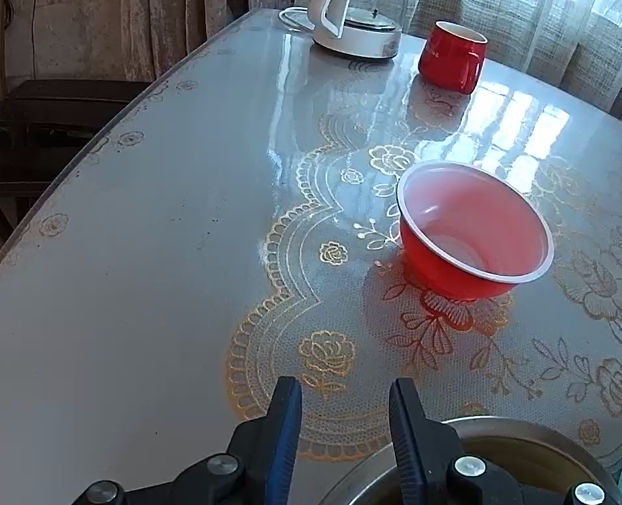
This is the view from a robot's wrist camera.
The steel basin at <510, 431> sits 15.1 centimetres from the camera.
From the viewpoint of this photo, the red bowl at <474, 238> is 30.0 centimetres away.
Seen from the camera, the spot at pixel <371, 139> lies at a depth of 39.0 centimetres.
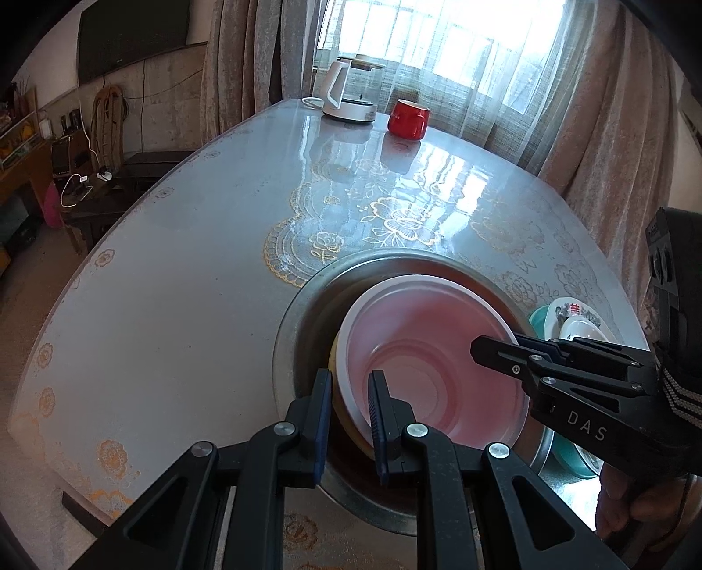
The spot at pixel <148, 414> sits 13.0 centimetres from the camera.
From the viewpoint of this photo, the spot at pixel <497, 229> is 35.3 centimetres away.
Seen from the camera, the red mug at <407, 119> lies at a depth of 48.0 centimetres.
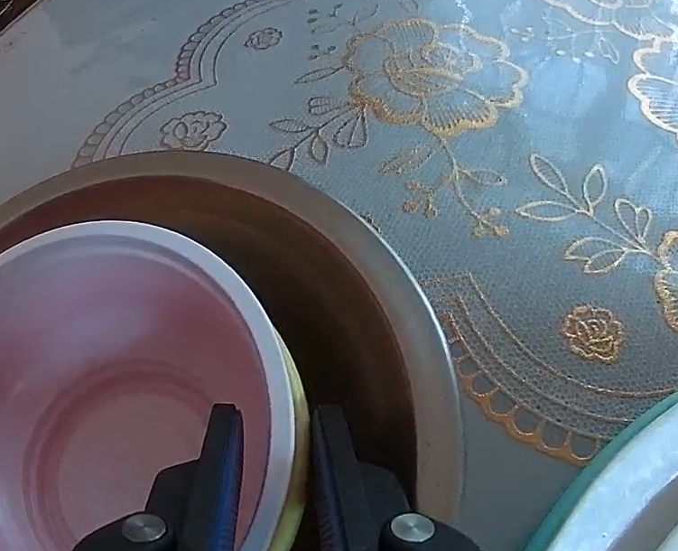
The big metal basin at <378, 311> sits 12.4 centimetres from the camera.
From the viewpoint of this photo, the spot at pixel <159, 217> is 15.6 centimetres away.
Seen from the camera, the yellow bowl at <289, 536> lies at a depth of 9.7 centimetres.
